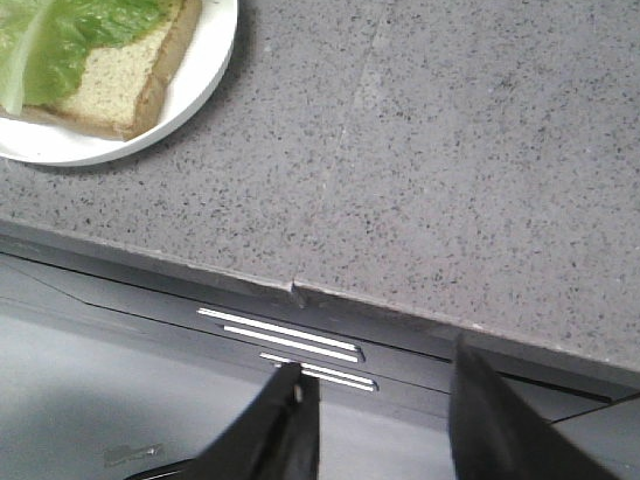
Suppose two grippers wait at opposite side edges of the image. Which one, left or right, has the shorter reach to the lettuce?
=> left
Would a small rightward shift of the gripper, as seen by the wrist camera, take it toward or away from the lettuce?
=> away from
